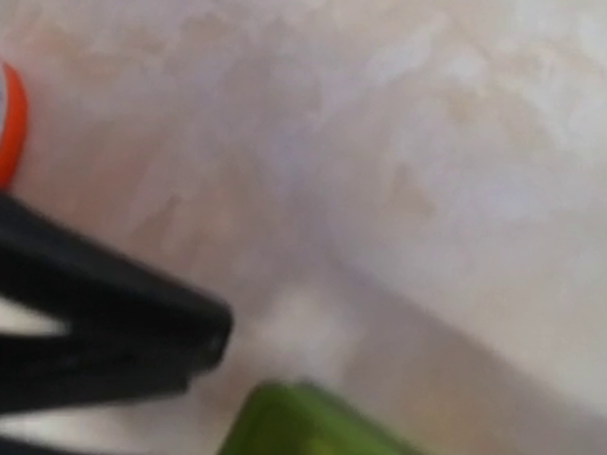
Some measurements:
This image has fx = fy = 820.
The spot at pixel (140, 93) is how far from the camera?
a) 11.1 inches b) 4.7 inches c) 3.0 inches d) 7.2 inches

d)

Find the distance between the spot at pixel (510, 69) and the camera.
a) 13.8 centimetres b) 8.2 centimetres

a)

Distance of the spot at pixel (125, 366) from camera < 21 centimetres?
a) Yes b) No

a)

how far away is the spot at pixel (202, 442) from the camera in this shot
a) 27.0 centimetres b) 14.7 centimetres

b)

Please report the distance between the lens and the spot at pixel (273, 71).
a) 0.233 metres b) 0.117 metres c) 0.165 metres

c)

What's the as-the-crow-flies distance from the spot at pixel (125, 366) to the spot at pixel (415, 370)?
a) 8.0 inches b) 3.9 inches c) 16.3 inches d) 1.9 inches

d)

